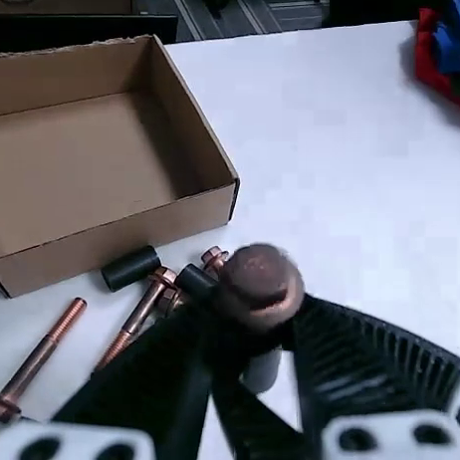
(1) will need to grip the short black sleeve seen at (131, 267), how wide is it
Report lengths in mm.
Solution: 18 mm
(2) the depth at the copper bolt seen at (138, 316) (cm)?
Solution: 27.4 cm
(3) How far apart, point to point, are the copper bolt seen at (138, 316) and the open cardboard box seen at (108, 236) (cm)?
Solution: 5.2 cm
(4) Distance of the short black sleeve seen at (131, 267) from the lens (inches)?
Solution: 11.1 in
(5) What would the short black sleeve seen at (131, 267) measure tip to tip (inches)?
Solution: 1.4 in
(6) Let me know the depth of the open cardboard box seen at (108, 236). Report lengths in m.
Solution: 0.265 m
